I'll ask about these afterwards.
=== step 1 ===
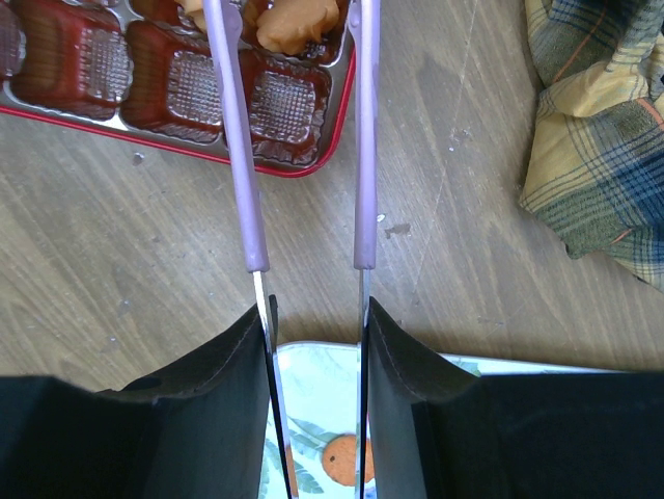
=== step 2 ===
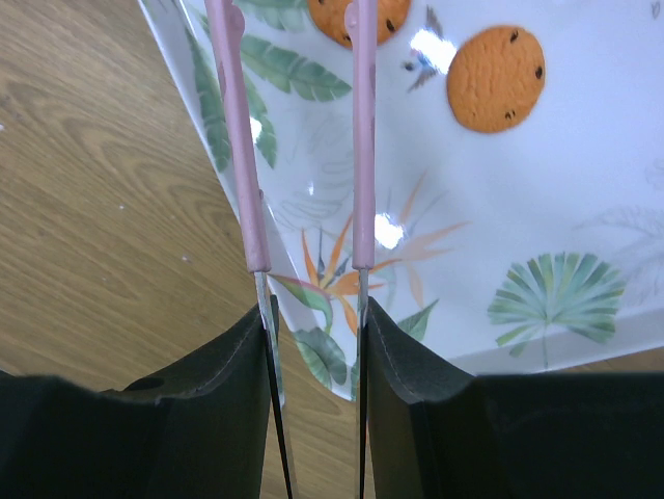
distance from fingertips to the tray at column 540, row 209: 12.7 centimeters.
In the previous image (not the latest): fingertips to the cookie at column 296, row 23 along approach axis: 10.5 centimeters.
